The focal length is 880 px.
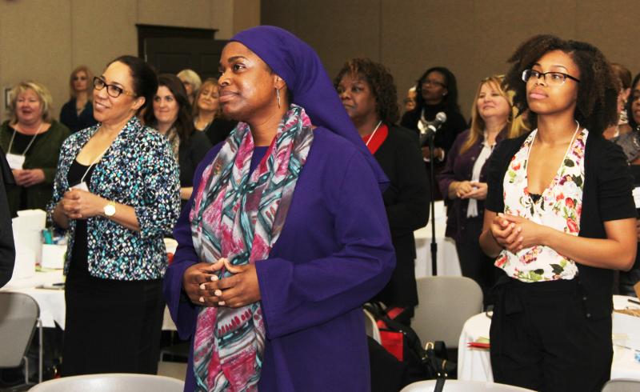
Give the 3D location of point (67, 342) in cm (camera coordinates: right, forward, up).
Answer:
(-101, 352, -58)

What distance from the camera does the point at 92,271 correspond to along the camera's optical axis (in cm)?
338

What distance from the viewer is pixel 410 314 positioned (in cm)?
449

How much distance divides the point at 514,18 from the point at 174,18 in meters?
4.55

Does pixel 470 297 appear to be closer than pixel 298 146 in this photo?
No

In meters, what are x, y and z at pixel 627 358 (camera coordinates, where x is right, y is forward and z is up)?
(1.09, 3.13, -0.57)

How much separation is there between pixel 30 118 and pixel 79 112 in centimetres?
252

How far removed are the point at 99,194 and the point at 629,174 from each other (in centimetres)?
195

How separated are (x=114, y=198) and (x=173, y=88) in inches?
76.4

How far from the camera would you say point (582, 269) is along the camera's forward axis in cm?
267

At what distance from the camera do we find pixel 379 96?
4.43 m

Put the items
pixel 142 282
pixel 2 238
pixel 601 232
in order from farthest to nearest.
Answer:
pixel 142 282, pixel 601 232, pixel 2 238

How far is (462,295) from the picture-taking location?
4.29 m

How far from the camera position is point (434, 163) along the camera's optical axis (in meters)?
7.82

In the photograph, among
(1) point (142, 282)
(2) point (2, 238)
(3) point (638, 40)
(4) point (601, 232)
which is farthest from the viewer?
(3) point (638, 40)

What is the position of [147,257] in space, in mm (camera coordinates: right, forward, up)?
(-676, 3461, -240)

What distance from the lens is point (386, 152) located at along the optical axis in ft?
14.2

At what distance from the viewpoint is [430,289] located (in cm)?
434

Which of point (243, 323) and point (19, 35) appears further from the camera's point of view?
point (19, 35)

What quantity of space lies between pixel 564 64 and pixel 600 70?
12cm

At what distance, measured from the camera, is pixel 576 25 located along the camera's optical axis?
9.80m

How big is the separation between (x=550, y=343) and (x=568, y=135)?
25.8 inches

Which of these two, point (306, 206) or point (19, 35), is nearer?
point (306, 206)
